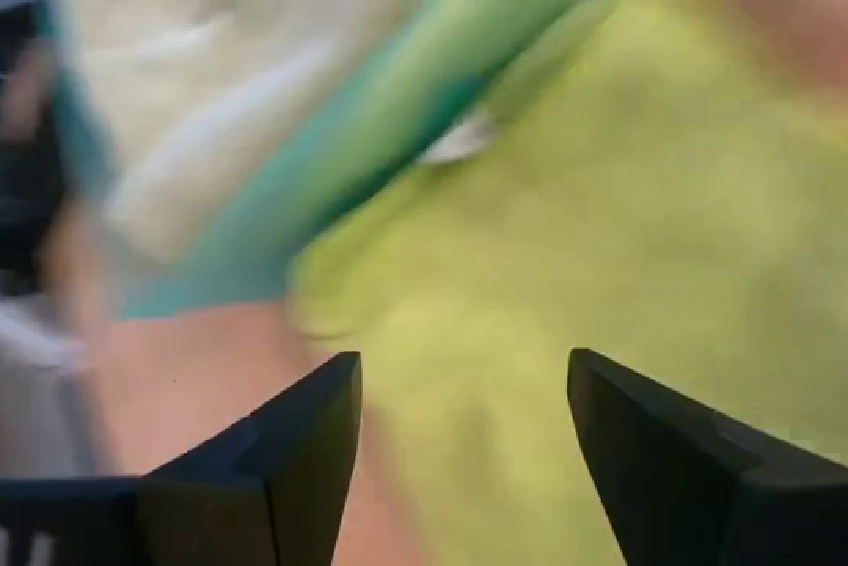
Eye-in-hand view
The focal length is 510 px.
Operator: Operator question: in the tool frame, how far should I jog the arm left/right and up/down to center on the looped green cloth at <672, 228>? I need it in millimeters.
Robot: Right: 61 millimeters, up: 20 millimeters
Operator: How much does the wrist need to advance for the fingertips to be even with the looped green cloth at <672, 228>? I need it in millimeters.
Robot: 44 millimeters
